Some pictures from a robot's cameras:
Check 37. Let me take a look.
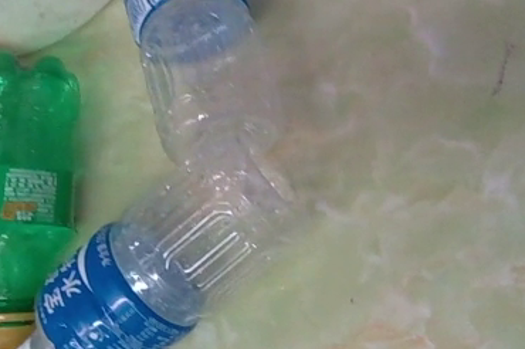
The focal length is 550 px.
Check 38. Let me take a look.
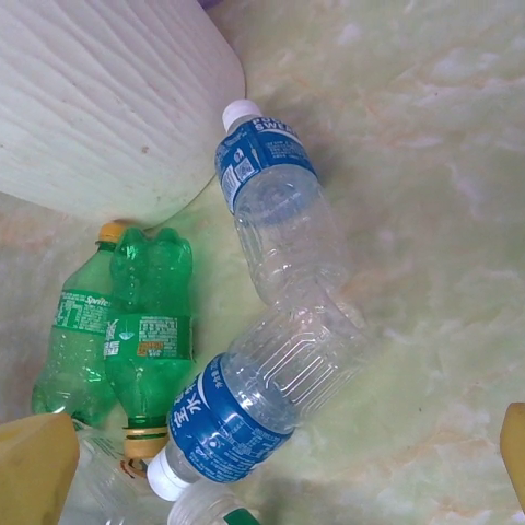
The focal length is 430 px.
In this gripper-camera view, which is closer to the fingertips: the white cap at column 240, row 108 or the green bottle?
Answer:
the green bottle
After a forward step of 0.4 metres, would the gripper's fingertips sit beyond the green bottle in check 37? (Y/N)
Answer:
Y
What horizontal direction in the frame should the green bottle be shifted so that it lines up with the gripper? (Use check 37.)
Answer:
right
